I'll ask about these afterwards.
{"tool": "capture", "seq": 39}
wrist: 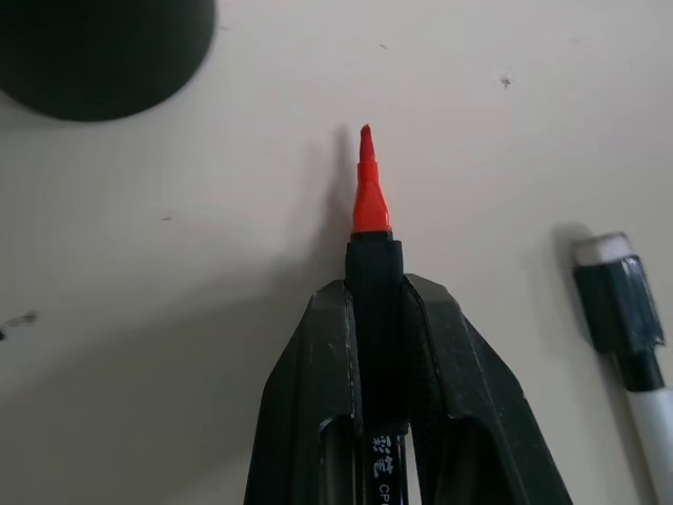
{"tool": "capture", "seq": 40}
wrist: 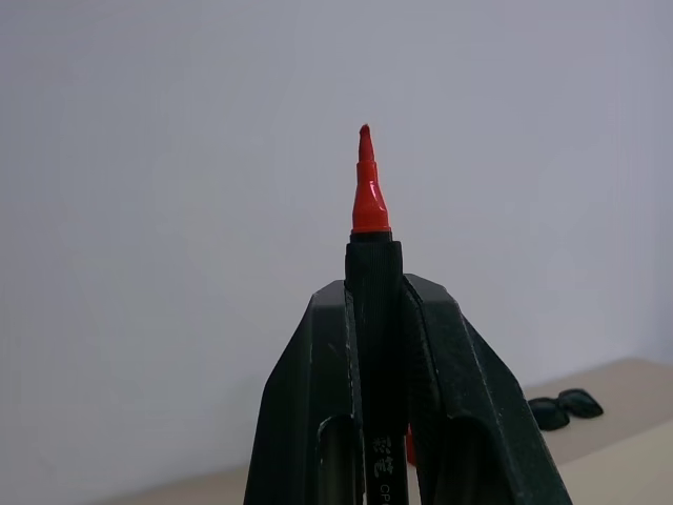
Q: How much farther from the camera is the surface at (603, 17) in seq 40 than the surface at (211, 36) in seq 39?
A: 0.669 m
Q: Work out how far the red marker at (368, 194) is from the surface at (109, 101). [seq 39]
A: 0.062 m
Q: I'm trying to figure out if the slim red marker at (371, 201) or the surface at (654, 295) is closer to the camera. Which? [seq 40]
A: the slim red marker at (371, 201)
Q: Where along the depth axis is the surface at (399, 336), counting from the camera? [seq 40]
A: 0.088 m
